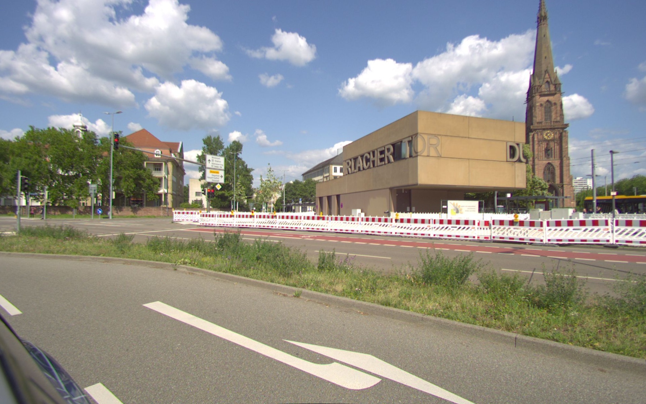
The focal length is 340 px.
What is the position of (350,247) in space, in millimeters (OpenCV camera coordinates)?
(1256, 1782, 13068)

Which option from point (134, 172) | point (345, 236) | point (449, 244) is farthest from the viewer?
point (134, 172)

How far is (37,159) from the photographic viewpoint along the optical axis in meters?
60.5

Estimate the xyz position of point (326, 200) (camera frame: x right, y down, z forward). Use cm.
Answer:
(101, -10, 3852)

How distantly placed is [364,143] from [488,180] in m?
10.3

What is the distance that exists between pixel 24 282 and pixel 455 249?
1225cm

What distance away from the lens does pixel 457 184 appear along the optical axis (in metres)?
22.3

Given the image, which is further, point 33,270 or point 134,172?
point 134,172

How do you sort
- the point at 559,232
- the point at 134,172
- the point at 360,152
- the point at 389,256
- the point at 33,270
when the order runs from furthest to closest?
1. the point at 134,172
2. the point at 360,152
3. the point at 559,232
4. the point at 389,256
5. the point at 33,270

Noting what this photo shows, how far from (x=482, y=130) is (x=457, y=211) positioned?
5738 millimetres

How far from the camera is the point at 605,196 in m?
32.5

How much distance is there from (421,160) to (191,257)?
16.9 metres

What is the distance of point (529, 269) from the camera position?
8464mm

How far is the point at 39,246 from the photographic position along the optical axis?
12.2 metres

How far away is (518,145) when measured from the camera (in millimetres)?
24239

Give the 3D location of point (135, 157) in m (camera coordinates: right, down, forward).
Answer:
(-42.00, -9.74, 77.35)

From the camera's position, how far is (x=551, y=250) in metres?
11.8

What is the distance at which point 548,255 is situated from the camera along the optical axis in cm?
1081

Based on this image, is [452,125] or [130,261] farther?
[452,125]

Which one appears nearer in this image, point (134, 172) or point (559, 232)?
point (559, 232)

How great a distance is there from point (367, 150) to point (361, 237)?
483 inches

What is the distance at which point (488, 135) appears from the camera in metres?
23.3

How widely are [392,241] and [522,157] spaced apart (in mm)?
15131
